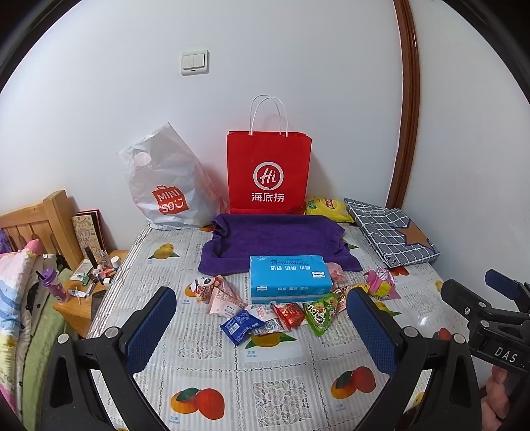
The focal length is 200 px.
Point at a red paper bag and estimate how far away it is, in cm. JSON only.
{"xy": [269, 172], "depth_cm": 54.9}
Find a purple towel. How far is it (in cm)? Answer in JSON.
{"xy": [275, 243], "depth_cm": 54.3}
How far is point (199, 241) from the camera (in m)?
0.541
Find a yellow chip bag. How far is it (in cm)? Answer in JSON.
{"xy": [326, 209], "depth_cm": 65.0}
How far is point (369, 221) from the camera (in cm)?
57.7
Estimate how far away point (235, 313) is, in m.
0.344
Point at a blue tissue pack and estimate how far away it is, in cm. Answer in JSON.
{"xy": [290, 277], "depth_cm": 36.7}
